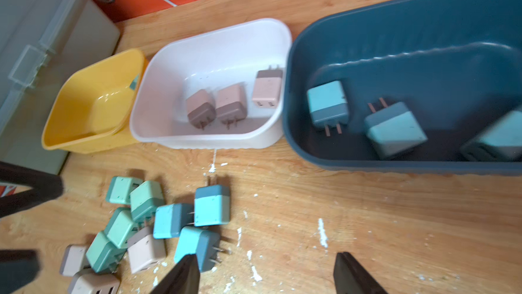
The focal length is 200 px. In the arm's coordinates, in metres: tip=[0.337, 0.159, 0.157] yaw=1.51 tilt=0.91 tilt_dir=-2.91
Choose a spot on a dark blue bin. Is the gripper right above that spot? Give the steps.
Dark blue bin: at (418, 23)
Spot straight below the gripper: (311, 250)
Error right in the image ≈ 0.141 m
Error up in the image ≈ 0.217 m
Image right, in the arm's axes = (cos(yaw), sin(yaw)) = (cos(1.51), sin(1.51)) = (0.061, 0.998)
Image up, in the arm's axes = (-sin(yaw), cos(yaw)) = (-0.998, 0.061)
Move = error right × image right + error up × image up = 0.141 × (0.061, 0.998) + 0.217 × (-0.998, 0.061) = (-0.208, 0.154) m
New position = tip + move = (0.337, 0.159) + (-0.208, 0.154) = (0.129, 0.313) m
Distance to move = √((-0.208)² + 0.154²) = 0.259 m
Lined up (within 0.02 m)? 0.259 ≥ 0.02, so no
